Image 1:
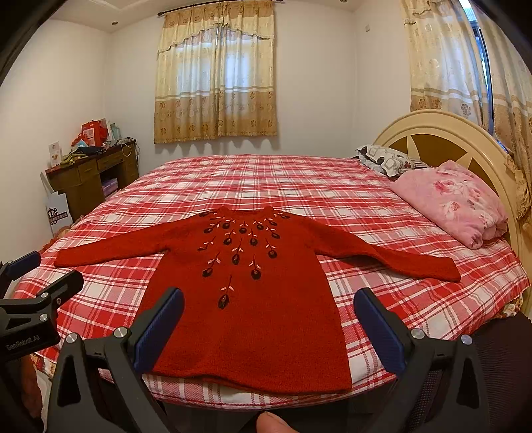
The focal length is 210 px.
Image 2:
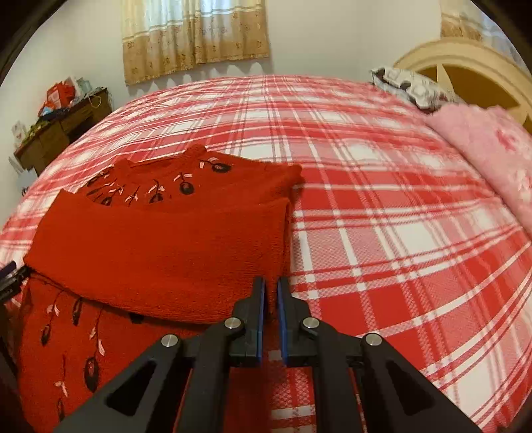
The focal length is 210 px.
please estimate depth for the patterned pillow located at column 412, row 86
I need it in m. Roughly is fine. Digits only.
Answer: 0.6
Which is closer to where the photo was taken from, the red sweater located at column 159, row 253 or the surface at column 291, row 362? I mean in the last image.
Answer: surface at column 291, row 362
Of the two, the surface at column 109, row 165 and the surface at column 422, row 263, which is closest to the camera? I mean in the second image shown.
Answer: surface at column 422, row 263
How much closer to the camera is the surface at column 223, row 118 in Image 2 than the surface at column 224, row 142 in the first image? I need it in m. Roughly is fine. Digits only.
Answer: 1.6
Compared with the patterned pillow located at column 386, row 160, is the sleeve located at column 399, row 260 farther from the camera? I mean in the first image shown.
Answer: nope
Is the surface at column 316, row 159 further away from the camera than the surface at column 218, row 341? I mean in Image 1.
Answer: yep
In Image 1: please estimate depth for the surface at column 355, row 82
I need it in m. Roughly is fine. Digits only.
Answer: 1.7
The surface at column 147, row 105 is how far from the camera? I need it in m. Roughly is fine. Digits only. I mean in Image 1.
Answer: 1.7
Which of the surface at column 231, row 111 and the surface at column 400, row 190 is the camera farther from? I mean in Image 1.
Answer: surface at column 231, row 111
